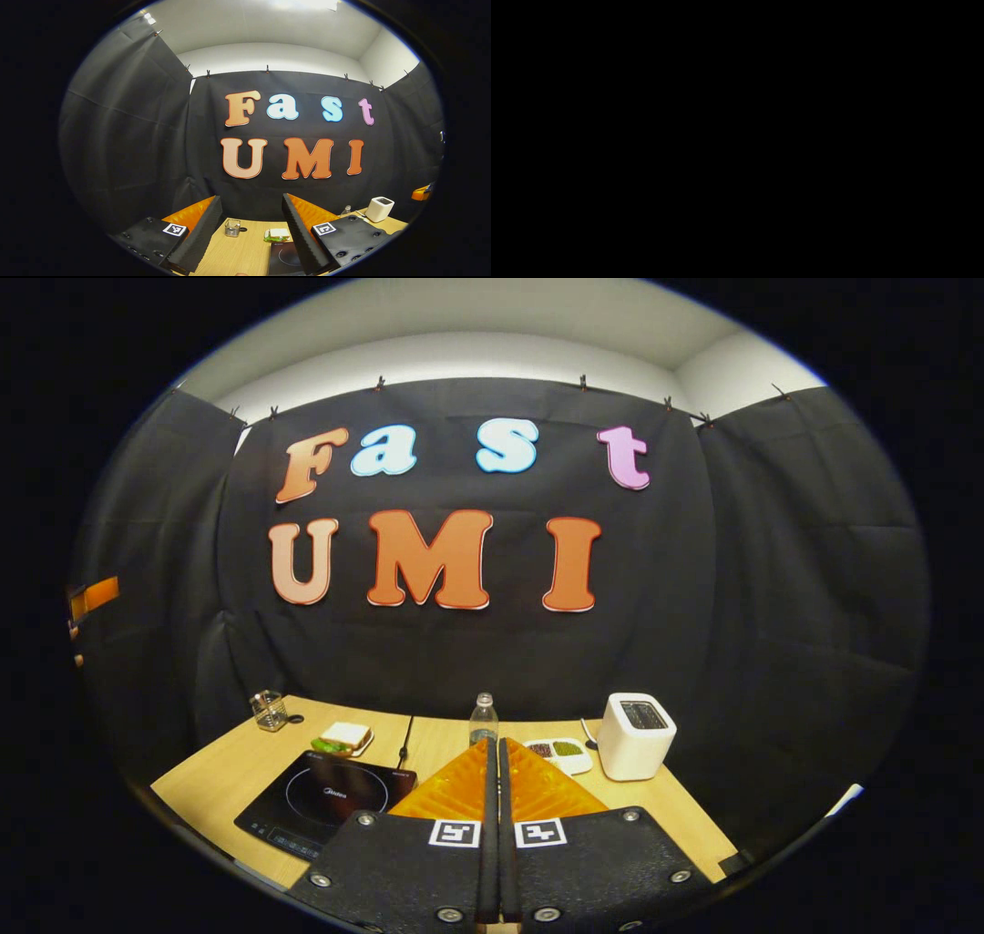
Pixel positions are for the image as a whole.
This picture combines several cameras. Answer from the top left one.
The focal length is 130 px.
- depth of the spot at (259, 173)
[a] 80.8 centimeters
[b] 337.9 centimeters
[c] 165.3 centimeters
- [a]
- what depth is the sandwich @ (278, 234) at
[a] 46.7 centimeters
[b] 24.3 centimeters
- [a]
- Say which is more distant from the camera: the spot at (189, 48) or the spot at (234, 159).
[a] the spot at (189, 48)
[b] the spot at (234, 159)
- [a]
- what is distance of the spot at (199, 200) to the camera
[a] 164.3 centimeters
[b] 84.3 centimeters
- [b]
- How do the spot at (160, 121) and the spot at (298, 175) compare, which is closer to the camera?
[a] the spot at (160, 121)
[b] the spot at (298, 175)
- [a]
- How far does the camera sit from the spot at (290, 94)?
[a] 56.3 centimeters
[b] 36.2 centimeters
[c] 136.3 centimeters
[d] 87.6 centimeters
- [d]
- What is the direct line distance between the spot at (298, 175) and the sandwich @ (278, 234)?
[a] 43.8 centimeters
[b] 122.4 centimeters
[c] 73.2 centimeters
- [a]
